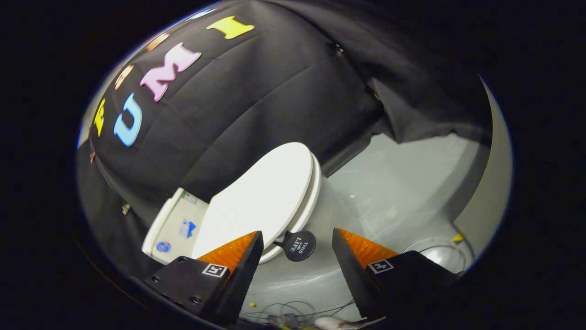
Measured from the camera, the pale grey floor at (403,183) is 47.0 cm away.
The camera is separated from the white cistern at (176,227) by 28.9 cm.
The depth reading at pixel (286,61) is 50.0 cm.
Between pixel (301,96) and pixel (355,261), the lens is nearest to pixel (355,261).
